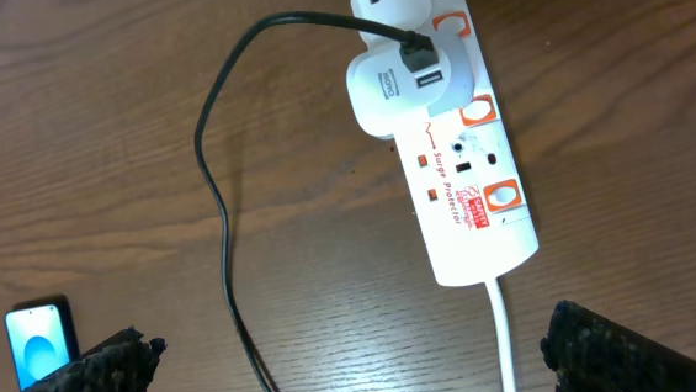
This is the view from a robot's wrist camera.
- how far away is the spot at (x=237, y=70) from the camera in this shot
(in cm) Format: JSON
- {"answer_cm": 31}
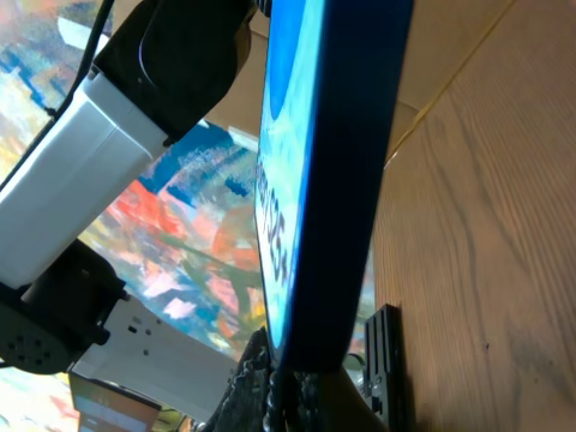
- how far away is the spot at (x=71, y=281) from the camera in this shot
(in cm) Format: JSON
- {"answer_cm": 33}
